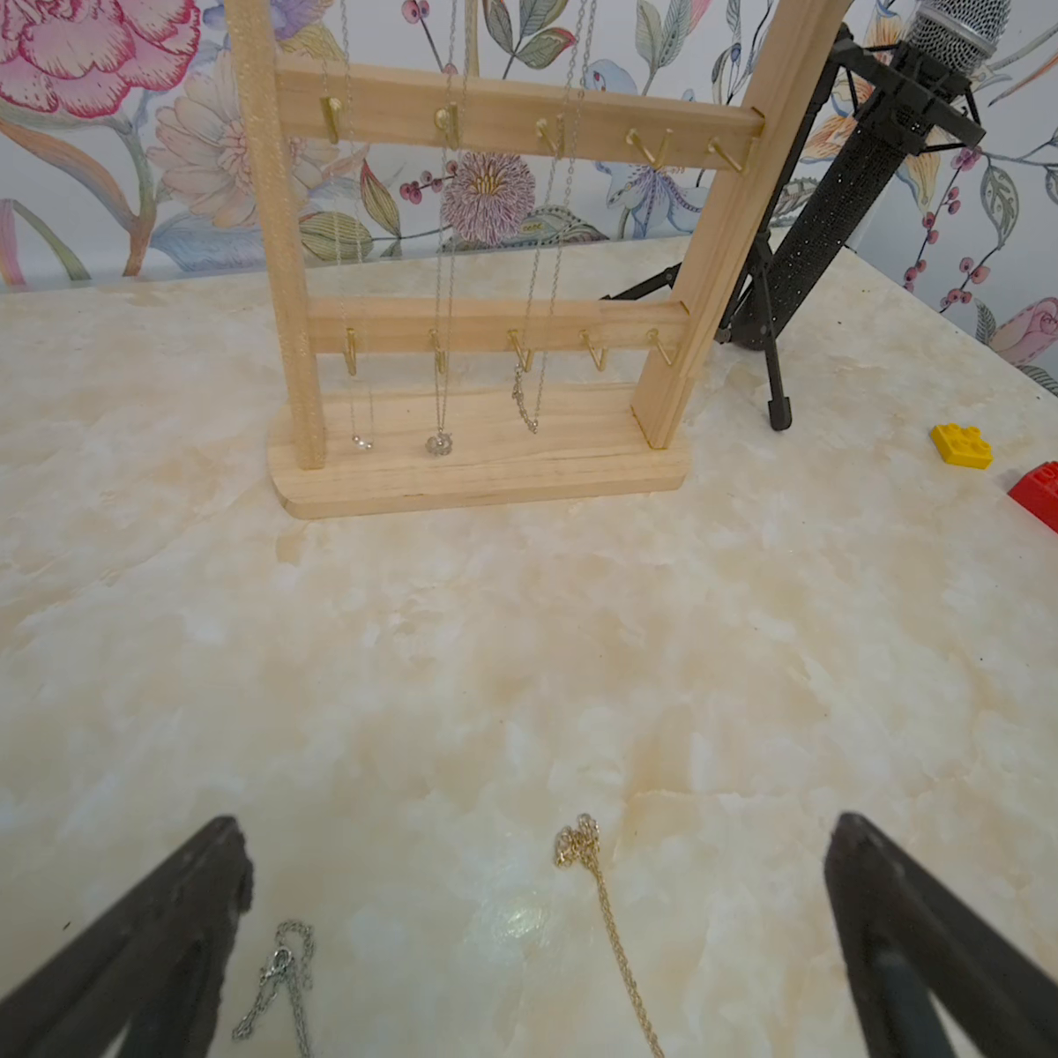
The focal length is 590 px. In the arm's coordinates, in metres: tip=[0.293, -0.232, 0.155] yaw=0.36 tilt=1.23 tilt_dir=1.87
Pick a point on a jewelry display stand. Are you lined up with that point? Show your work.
Jewelry display stand: pixel (480, 466)
Spot straight below the gripper: (471, 991)
Offset right in the image ≈ -0.013 m
Offset up in the image ≈ 0.224 m
Image right, in the arm's axes = (cos(yaw), sin(yaw)) = (cos(0.36), sin(0.36)) = (0.936, 0.352)
Image up, in the arm's axes = (-sin(yaw), cos(yaw)) = (-0.352, 0.936)
Move = offset right · image right + offset up · image up = -0.013 · (0.936, 0.352) + 0.224 · (-0.352, 0.936) = (-0.091, 0.205) m
Goal = tip + move = (0.293, -0.232) + (-0.091, 0.205) = (0.202, -0.027) m
Distance to move = √((-0.091)² + 0.205²) = 0.224 m
Lined up (within 0.02 m)? 0.224 ≥ 0.02, so no
